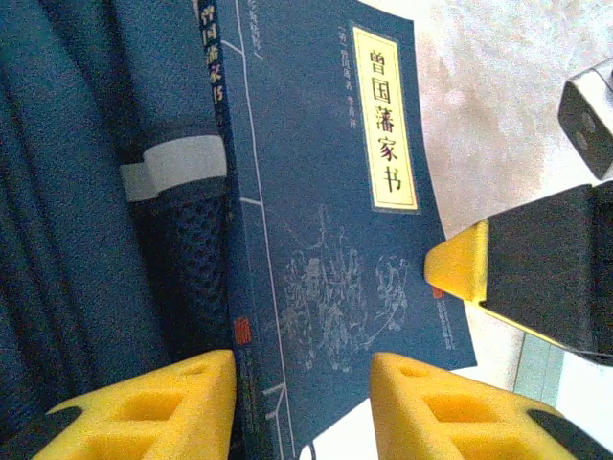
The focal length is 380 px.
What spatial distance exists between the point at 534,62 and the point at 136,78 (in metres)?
0.30

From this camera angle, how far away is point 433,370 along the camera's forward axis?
79 mm

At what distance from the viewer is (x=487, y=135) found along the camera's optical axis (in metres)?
0.24

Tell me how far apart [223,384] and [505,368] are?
203 millimetres

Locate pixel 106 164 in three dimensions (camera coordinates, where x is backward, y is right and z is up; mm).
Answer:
(-89, -46, 16)

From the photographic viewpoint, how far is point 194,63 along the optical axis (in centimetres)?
9.7

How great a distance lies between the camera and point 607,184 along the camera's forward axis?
0.14m

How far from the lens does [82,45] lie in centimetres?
9.3

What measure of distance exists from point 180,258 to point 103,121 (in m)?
0.04

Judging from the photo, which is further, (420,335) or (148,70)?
(420,335)

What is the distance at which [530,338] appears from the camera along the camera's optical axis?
9.04 inches

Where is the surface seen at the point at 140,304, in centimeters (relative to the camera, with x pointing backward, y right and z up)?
(-9.1, -3.9, -1.7)

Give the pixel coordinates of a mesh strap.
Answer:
[187,259]

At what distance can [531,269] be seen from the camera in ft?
0.45

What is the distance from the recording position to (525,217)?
0.14 m

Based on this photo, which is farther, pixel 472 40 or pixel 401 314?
pixel 472 40

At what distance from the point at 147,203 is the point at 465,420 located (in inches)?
3.46

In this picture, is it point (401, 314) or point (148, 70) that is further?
point (401, 314)
